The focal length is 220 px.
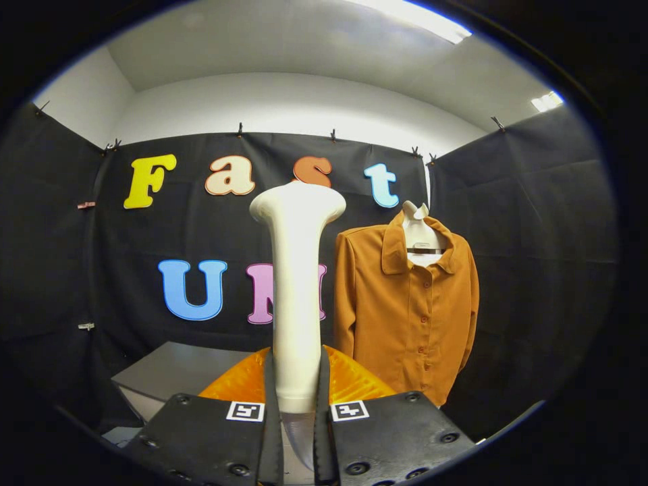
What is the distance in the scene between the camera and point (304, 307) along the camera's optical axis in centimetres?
12.3

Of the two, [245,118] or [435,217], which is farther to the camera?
[435,217]

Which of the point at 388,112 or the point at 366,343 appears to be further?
the point at 388,112

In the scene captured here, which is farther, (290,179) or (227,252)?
(290,179)

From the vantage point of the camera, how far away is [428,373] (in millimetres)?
451

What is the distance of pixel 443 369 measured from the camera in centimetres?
46.3

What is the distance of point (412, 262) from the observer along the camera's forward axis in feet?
1.58

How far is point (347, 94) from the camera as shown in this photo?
1.23 meters

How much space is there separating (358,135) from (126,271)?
4.935ft

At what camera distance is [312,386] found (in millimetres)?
94

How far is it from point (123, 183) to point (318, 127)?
1111 mm

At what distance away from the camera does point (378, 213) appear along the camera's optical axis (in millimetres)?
1123

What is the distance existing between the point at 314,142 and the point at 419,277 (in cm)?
96.6

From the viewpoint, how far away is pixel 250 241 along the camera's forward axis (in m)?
0.92

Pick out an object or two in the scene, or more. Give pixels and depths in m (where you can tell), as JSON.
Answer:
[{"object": "steamer", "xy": [296, 297], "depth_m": 0.124}, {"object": "pale hanger", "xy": [420, 233]}, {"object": "shirt", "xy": [406, 310], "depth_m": 0.476}, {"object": "grey box", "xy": [173, 371], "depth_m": 0.346}]

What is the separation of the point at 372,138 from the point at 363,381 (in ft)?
4.71

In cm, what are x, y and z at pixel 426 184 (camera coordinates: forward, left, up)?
(128.9, -67.3, 43.6)

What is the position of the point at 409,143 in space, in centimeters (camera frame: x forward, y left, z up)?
(130.4, -60.6, 78.5)
